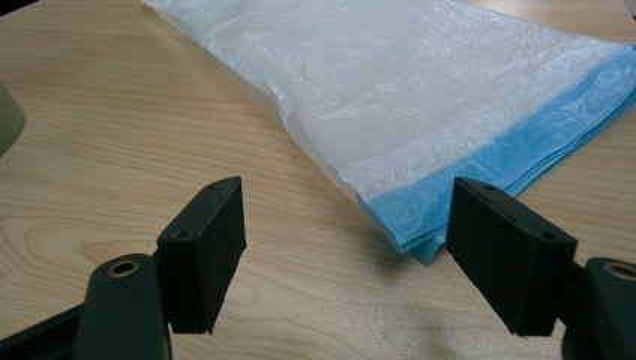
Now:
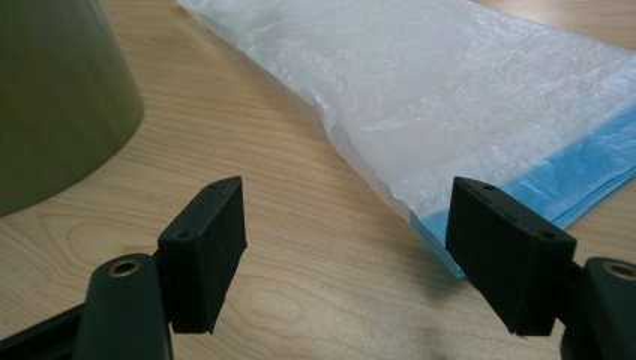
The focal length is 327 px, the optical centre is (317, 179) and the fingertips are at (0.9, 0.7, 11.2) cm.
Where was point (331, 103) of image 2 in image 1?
[288, 93]
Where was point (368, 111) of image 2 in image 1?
[326, 100]
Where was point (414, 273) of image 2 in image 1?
[364, 253]
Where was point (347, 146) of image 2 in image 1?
[300, 134]
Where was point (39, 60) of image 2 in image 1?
out of view
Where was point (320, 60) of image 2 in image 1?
[280, 52]
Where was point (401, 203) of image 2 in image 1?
[349, 186]
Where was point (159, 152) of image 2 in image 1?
[120, 150]
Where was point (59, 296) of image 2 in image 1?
[15, 296]
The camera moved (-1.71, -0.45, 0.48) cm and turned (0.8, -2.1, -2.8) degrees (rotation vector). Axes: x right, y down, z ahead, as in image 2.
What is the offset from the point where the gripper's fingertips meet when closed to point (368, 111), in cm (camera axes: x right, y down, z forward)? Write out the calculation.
Match in image 1: (326, 100)
Lens distortion: small
Without the rotation = (326, 100) rotated by (-0.8, 2.1, 2.8) degrees = (342, 105)
Parallax in x = 342 - 368 = -26 px
Pixels from centre = 342 - 317 = 25 px
Depth = (focal length · move right - pixels from centre · move ahead) / parallax = (327 · (-1.71) - 25 · 0.48) / (-26) = (-559.17 - 12) / (-26) = -571.17 / (-26) = 22.0 cm
Right of the camera = (x - centre x) · depth / focal length = (368 - 317) · 22.0 / 327 = 3.4 cm
Down from the camera = (y - centre y) · depth / focal length = (111 - 179) · 22.0 / 327 = -4.6 cm
Offset = (right, down, depth) - fingertips = (3.4, -4.6, 22.0) - (0.9, 0.7, 11.2) = (2.5, -5.3, 10.8) cm
Between the fingers? no
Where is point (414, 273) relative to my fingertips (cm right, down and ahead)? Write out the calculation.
Match in image 1: (364, 253)
Lens distortion: small
Without the rotation = (364, 253) rotated by (-0.8, 2.1, 2.8) degrees = (373, 261)
Parallax in x = 373 - 414 = -41 px
Pixels from centre = 373 - 317 = 56 px
Depth = (focal length · move right - pixels from centre · move ahead) / parallax = (327 · (-1.71) - 56 · 0.48) / (-41) = (-559.17 - 26.88) / (-41) = -586.05 / (-41) = 14.3 cm
Right of the camera = (x - centre x) · depth / focal length = (414 - 317) · 14.3 / 327 = 4.2 cm
Down from the camera = (y - centre y) · depth / focal length = (273 - 179) · 14.3 / 327 = 4.1 cm
Offset = (right, down, depth) - fingertips = (4.2, 4.1, 14.3) - (0.9, 0.7, 11.2) = (3.3, 3.4, 3.1) cm
Between the fingers? no
